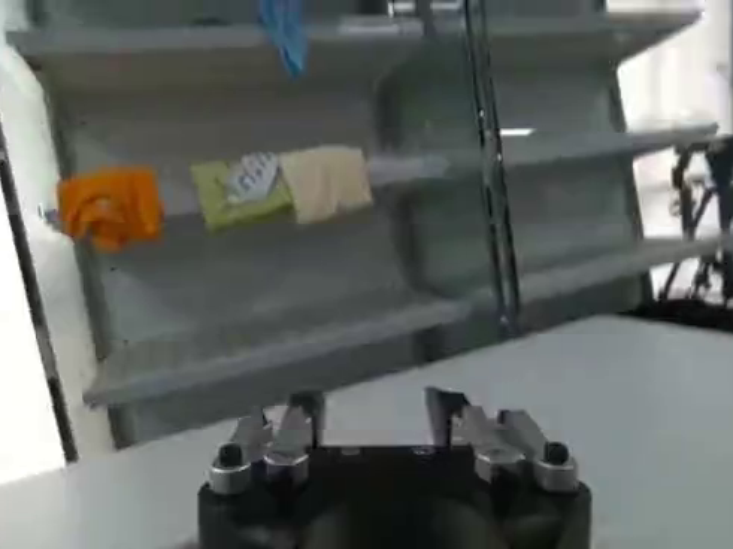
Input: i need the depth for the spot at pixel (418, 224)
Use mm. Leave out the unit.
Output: 1509
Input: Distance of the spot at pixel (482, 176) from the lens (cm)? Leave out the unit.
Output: 115.4
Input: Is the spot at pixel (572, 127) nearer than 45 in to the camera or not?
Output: no
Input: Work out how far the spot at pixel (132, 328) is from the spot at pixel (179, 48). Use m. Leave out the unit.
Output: 0.742
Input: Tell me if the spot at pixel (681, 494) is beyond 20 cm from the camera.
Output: yes
